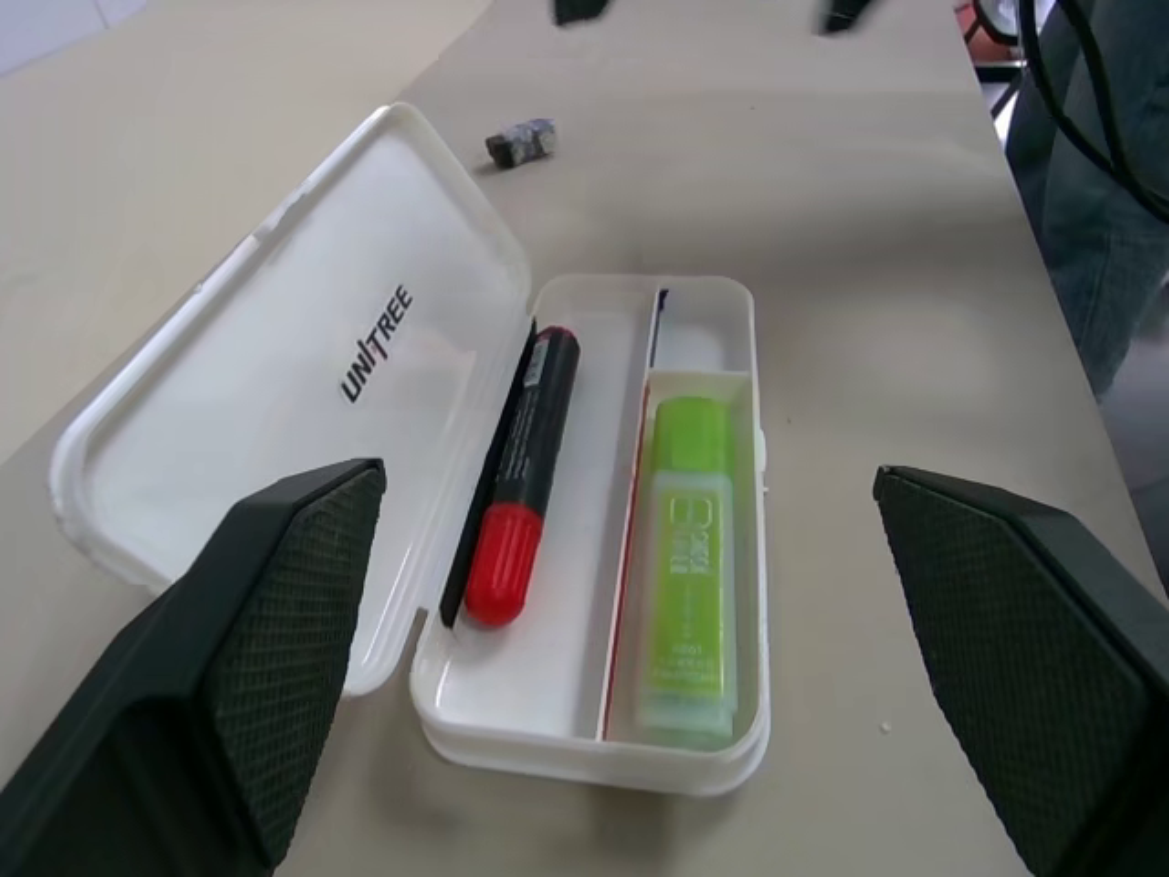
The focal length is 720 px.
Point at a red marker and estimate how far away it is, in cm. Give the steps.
Location: (521, 475)
Endpoints: (498, 470), (551, 483)
Size in pixels = √((551 − 498)² + (483 − 470)²) = 55 px
Physical size ≈ 1.7 cm
Depth = focal length × physical size / size in pixels = 720 × 1.7 / 55 = 22.3 cm
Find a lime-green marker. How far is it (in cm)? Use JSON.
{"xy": [693, 550], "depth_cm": 19.9}
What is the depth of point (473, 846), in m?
0.16
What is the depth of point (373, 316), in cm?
21.7
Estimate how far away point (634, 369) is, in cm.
27.5
